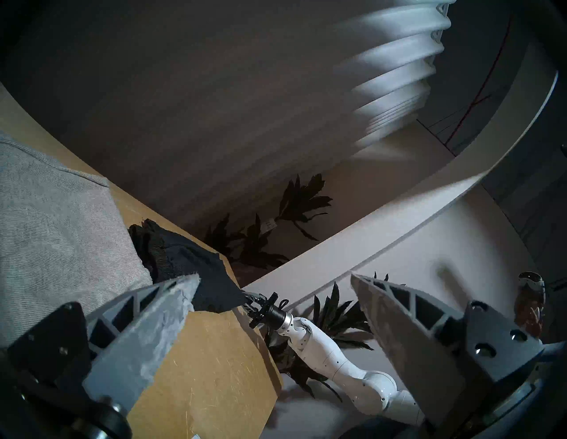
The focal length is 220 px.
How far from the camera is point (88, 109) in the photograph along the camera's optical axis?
65.0 centimetres

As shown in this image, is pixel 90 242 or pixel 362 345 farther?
pixel 362 345

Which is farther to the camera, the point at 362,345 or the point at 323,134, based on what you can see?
the point at 323,134

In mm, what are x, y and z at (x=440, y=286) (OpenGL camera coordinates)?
(1277, -541, -1535)

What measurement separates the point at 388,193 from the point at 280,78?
4.588 feet

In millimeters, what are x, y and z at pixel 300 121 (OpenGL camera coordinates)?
(134, 594, -1295)

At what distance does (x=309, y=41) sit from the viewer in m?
0.902

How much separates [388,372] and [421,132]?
87.25 inches

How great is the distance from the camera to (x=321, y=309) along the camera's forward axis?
1.572m

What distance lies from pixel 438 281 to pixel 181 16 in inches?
86.62

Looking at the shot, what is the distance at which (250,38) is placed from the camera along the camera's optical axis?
77.1 cm

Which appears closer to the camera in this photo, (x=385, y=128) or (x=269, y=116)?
(x=269, y=116)

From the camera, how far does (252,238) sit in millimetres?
1560

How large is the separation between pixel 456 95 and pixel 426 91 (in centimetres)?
151.1

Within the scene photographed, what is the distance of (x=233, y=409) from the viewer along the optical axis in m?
0.385

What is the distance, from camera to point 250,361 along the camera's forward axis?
0.615 meters

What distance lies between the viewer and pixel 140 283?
24.4cm

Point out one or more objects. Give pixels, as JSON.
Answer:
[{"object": "grey pants", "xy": [55, 233]}]
